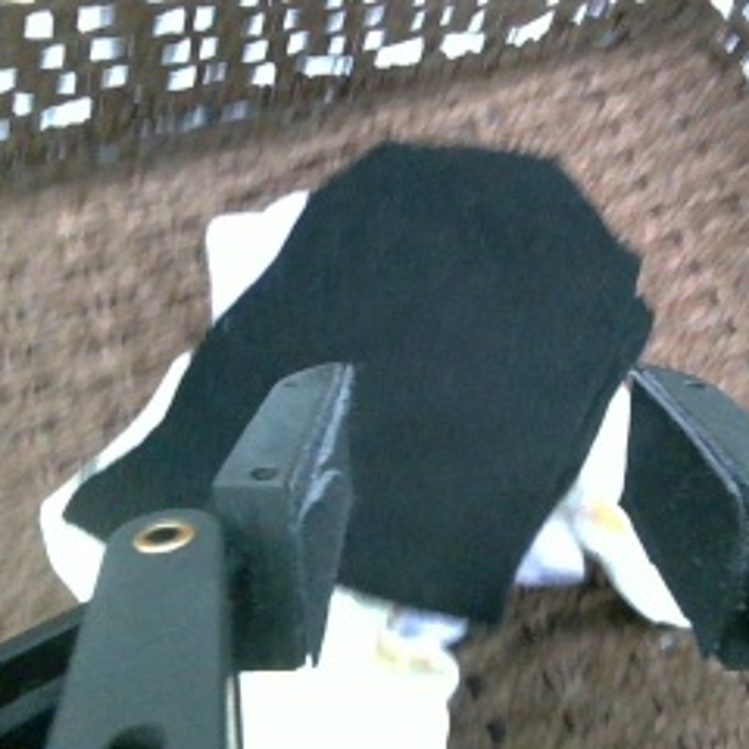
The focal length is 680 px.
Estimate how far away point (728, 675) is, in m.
0.185
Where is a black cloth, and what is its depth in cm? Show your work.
Location: (450, 279)
Endpoints: (239, 304), (570, 479)
Size in pixels = √((570 - 239)² + (479 - 304)²) = 374 px
Physical size ≈ 8.1 cm
Depth = focal length × physical size / size in pixels = 680 × 8.1 / 374 = 14.7 cm
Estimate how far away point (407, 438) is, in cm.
13.5
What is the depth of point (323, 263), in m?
0.155
